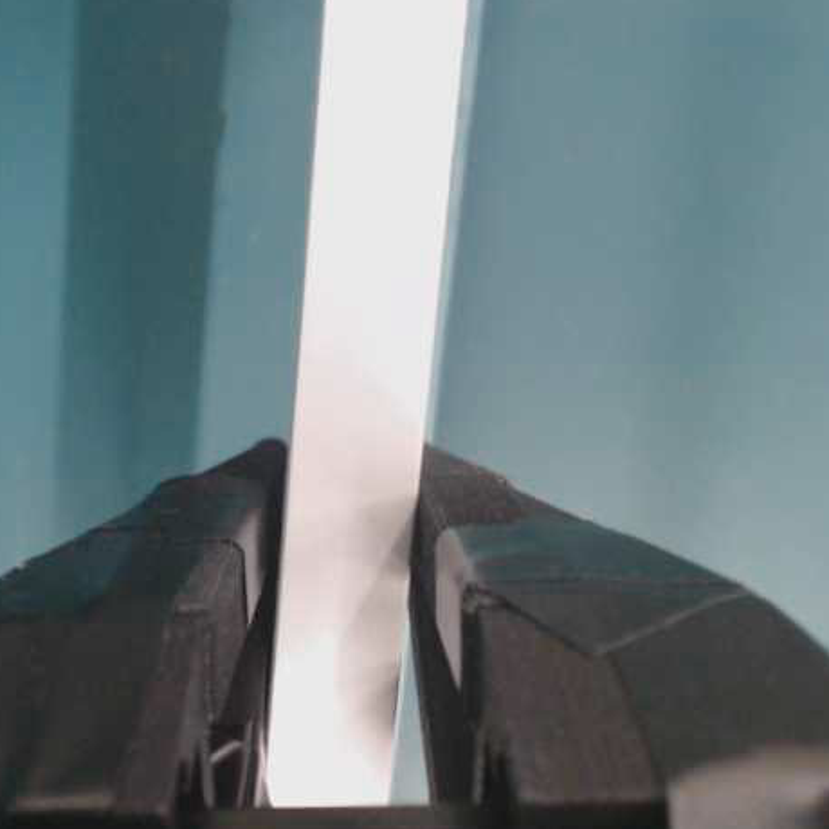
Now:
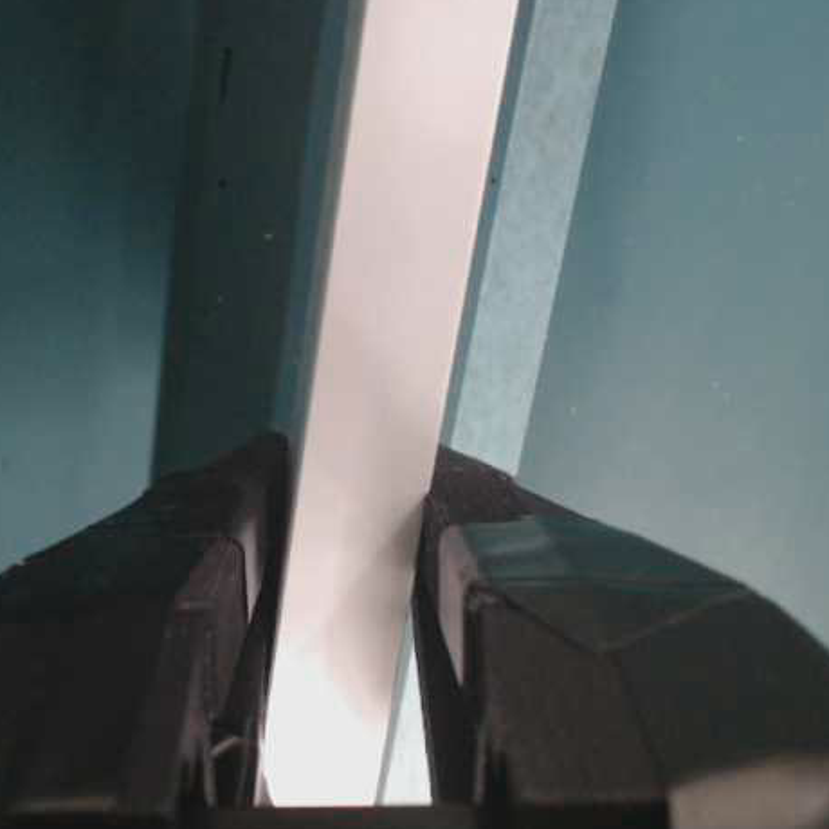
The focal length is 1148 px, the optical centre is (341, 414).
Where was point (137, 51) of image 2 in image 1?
[166, 116]
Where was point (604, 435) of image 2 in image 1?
[496, 360]
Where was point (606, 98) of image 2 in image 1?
[471, 129]
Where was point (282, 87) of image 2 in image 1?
[260, 133]
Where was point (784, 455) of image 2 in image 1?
[624, 368]
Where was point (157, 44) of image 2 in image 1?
[179, 110]
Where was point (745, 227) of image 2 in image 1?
[574, 209]
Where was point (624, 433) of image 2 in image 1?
[510, 358]
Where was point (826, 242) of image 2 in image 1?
[630, 216]
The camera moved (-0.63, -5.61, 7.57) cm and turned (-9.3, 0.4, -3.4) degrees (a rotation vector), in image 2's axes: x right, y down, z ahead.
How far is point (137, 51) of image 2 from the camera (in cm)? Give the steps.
In image 1: (166, 116)
Lens distortion: small
Without the rotation = (166, 116) rotated by (9.3, -0.4, 3.4) degrees = (172, -105)
Parallax in y = -105 - 51 = -156 px
Pixels from centre = -105 - 414 = -519 px
Depth = (focal length * move down - pixels from centre * move ahead) / parallax = (1148 * (-5.61) - (-519) * 7.57) / (-156) = (-6440.28 - (-3928.83)) / (-156) = -2511.45 / (-156) = 16.1 cm
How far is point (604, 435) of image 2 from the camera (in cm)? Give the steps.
In image 1: (496, 360)
Lens distortion: small
Without the rotation = (496, 360) rotated by (9.3, -0.4, 3.4) degrees = (500, 180)
Parallax in y = 180 - 435 = -255 px
Pixels from centre = 180 - 414 = -234 px
Depth = (focal length * move down - pixels from centre * move ahead) / parallax = (1148 * (-5.61) - (-234) * 7.57) / (-255) = (-6440.28 - (-1771.38)) / (-255) = -4668.9 / (-255) = 18.3 cm
